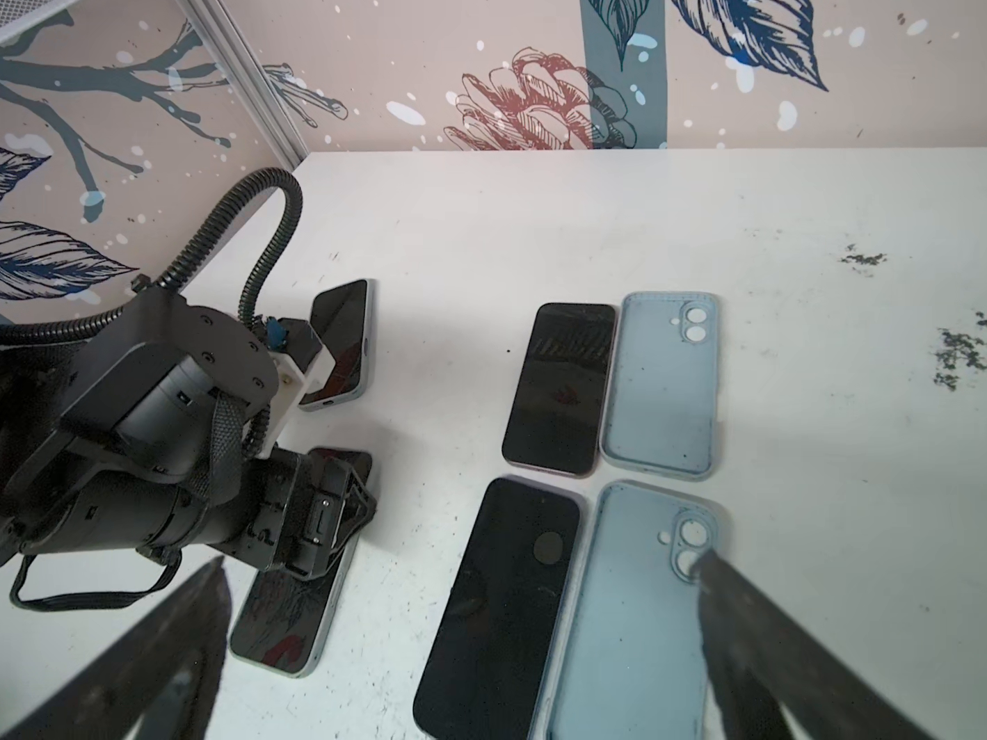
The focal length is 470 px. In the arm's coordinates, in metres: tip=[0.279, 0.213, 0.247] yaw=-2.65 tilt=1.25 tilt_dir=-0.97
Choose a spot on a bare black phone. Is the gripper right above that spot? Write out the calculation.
Bare black phone: pixel (483, 672)
Where the gripper would land: (601, 724)
Offset right in the image ≈ -0.065 m
Offset up in the image ≈ 0.023 m
Image right, in the arm's axes = (cos(yaw), sin(yaw)) = (cos(-2.65), sin(-2.65)) = (-0.882, -0.472)
Image up, in the arm's axes = (-sin(yaw), cos(yaw)) = (0.472, -0.882)
Move = offset right × image right + offset up × image up = -0.065 × (-0.882, -0.472) + 0.023 × (0.472, -0.882) = (0.068, 0.010) m
Target = tip + move = (0.279, 0.213) + (0.068, 0.010) = (0.347, 0.223) m
Length of the move = √(0.068² + 0.010²) = 0.069 m
Lined up (within 0.02 m)? 0.069 ≥ 0.02, so no
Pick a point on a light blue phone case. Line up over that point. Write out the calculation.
Light blue phone case: pixel (664, 370)
Where the gripper would land: (601, 724)
Offset right in the image ≈ 0.087 m
Offset up in the image ≈ 0.199 m
Image right, in the arm's axes = (cos(yaw), sin(yaw)) = (cos(-2.65), sin(-2.65)) = (-0.882, -0.472)
Image up, in the arm's axes = (-sin(yaw), cos(yaw)) = (0.472, -0.882)
Move = offset right × image right + offset up × image up = 0.087 × (-0.882, -0.472) + 0.199 × (0.472, -0.882) = (0.017, -0.217) m
Target = tip + move = (0.279, 0.213) + (0.017, -0.217) = (0.296, -0.004) m
Length of the move = √(0.017² + (-0.217)²) = 0.218 m
Lined up before the move (within 0.02 m)? 0.218 ≥ 0.02, so no
